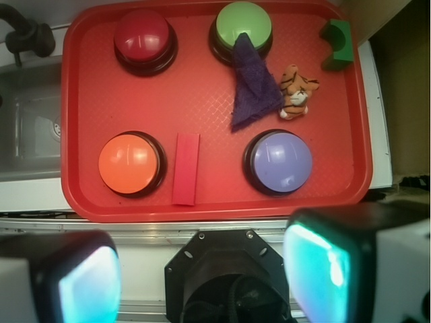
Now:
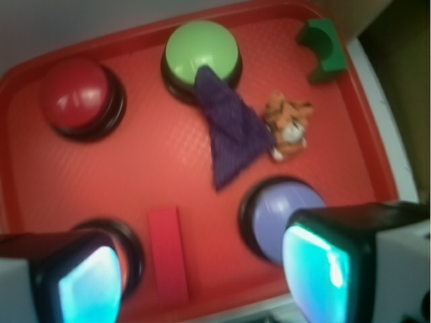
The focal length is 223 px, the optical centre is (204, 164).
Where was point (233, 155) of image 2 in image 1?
[250, 107]
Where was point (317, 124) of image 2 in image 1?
[320, 100]
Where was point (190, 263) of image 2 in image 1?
[199, 181]
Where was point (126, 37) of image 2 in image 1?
[188, 3]
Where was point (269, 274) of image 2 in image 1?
[257, 204]
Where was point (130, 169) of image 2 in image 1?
[169, 102]
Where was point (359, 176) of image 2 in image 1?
[344, 148]
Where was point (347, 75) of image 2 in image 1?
[353, 68]
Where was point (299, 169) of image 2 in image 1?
[298, 131]
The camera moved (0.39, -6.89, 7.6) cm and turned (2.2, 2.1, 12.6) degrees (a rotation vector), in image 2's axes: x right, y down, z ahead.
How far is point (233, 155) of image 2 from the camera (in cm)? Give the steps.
Match in image 1: (250, 107)
Lens distortion: small
Without the rotation = (250, 107) rotated by (-2.2, -2.1, -12.6) degrees = (229, 109)
Shift in y = 109 - 155 = -46 px
Pixels from centre = 109 - 164 = -55 px
Depth = (focal length · move down - pixels from centre · move ahead) / shift = (223 · (-6.89) - (-55) · 7.6) / (-46) = (-1536.47 - (-418)) / (-46) = -1118.47 / (-46) = 24.3 cm
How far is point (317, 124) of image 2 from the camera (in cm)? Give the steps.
Match in image 1: (320, 100)
Lens distortion: small
Without the rotation = (320, 100) rotated by (-2.2, -2.1, -12.6) degrees = (293, 88)
Shift in y = 88 - 124 = -36 px
Pixels from centre = 88 - 164 = -76 px
Depth = (focal length · move down - pixels from centre · move ahead) / shift = (223 · (-6.89) - (-76) · 7.6) / (-36) = (-1536.47 - (-577.6)) / (-36) = -958.87 / (-36) = 26.6 cm
